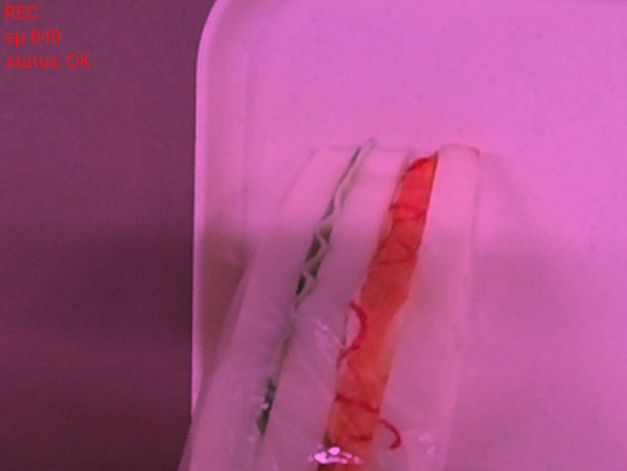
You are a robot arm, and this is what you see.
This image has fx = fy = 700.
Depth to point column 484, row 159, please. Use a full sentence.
From the viewpoint of this photo, point column 484, row 159 is 19.5 centimetres away.
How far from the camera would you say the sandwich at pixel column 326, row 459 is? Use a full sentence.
Seen from the camera, the sandwich at pixel column 326, row 459 lies at a depth of 12.5 centimetres.
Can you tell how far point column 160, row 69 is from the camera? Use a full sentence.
The camera's distance to point column 160, row 69 comes out to 22.2 centimetres.
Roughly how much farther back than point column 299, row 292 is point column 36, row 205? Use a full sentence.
Relative to the camera, point column 36, row 205 is deeper than point column 299, row 292 by 9.2 centimetres.
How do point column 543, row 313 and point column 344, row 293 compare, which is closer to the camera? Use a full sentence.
Looking at point column 543, row 313 and point column 344, row 293, what sits nearer the lens is point column 344, row 293.
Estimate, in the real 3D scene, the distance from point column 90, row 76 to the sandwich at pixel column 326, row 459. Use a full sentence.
Point column 90, row 76 and the sandwich at pixel column 326, row 459 sit about 15.3 centimetres from each other.
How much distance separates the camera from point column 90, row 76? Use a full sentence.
In this image, the depth of point column 90, row 76 is roughly 22.8 centimetres.
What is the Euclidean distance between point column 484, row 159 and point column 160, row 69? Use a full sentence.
A string stretched from point column 484, row 159 to point column 160, row 69 would measure 10.0 centimetres.
